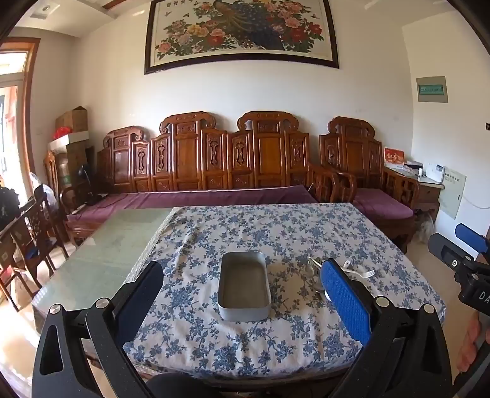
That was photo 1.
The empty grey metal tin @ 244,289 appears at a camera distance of 1.6 feet.
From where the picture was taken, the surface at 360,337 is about 0.2 feet away.
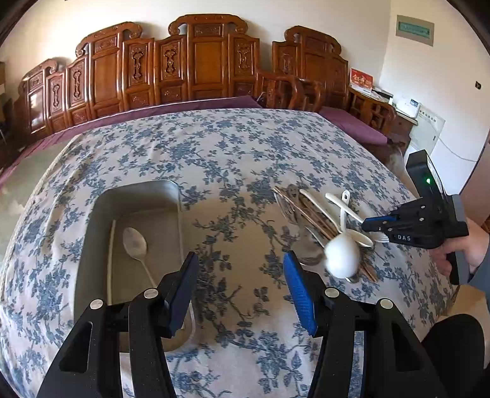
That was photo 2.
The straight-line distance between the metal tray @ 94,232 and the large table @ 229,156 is 1.0 feet.
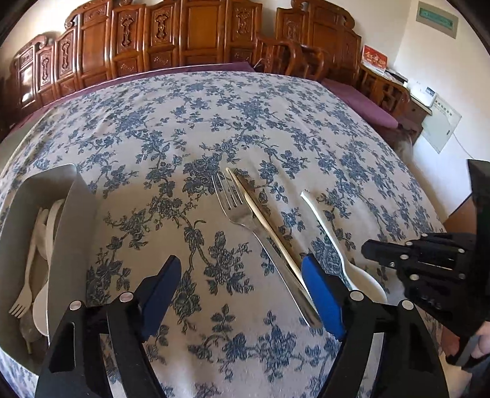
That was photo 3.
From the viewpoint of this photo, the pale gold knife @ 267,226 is 0.6 feet away.
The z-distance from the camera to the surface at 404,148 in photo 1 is 5.2 feet.
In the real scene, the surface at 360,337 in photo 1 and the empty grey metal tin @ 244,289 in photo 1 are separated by 1.5 feet, point to point.
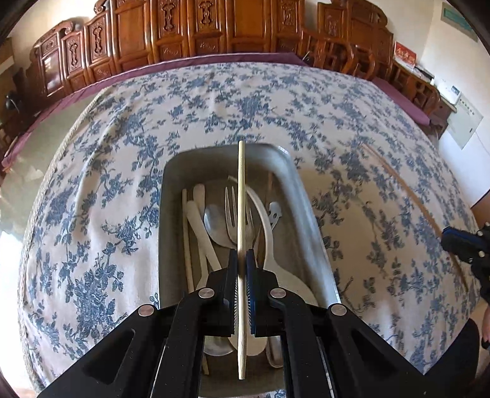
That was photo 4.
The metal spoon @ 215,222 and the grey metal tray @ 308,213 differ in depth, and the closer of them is the grey metal tray.
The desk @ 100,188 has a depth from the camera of 0.7 feet.
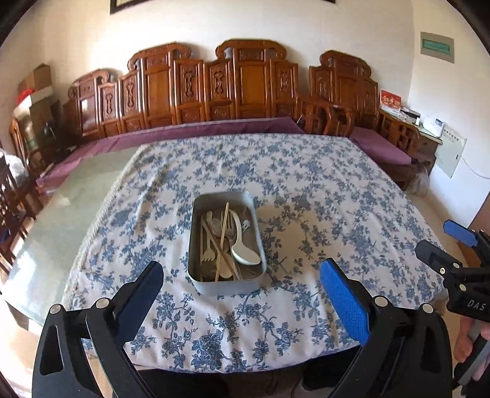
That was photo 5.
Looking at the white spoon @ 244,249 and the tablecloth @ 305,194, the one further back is the tablecloth.
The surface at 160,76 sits 3.8 feet from the camera.
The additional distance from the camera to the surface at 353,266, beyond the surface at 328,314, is 0.2 feet.
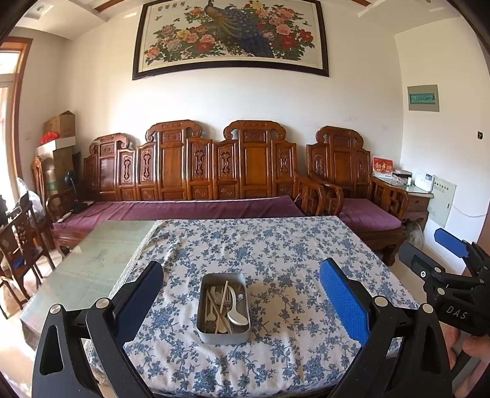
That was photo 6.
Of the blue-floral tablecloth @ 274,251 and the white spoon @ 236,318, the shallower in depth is the white spoon.
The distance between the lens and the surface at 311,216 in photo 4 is 0.5 feet.
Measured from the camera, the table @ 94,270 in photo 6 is 1.8 feet away.
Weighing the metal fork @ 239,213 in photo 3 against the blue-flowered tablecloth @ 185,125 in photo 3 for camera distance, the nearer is the metal fork.
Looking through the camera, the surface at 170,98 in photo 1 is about 5.0 feet away.
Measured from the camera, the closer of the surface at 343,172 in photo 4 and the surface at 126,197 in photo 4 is the surface at 126,197 in photo 4.
